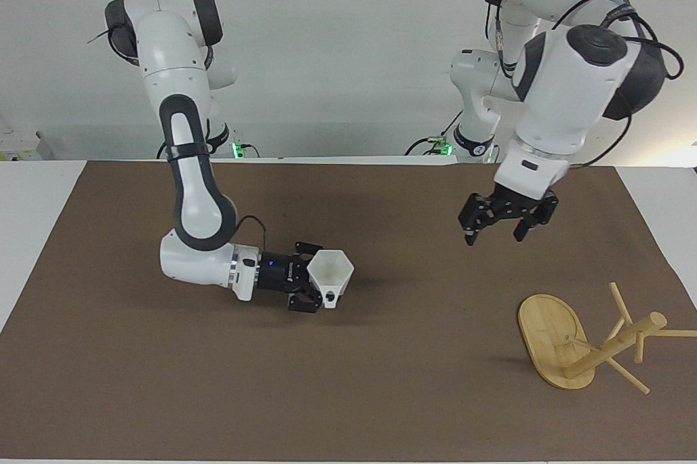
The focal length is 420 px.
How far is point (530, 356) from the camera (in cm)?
89.8
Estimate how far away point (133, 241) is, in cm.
106.5
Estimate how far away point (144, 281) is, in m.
0.99
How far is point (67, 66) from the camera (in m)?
1.61
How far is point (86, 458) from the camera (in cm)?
77.5
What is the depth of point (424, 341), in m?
0.92
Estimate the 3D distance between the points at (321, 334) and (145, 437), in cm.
39.4
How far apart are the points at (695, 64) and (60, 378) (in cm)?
242.3
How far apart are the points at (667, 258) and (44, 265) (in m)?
1.56
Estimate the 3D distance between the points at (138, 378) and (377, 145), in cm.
150.1
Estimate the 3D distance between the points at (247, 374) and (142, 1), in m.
0.74
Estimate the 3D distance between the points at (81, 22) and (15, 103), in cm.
54.1
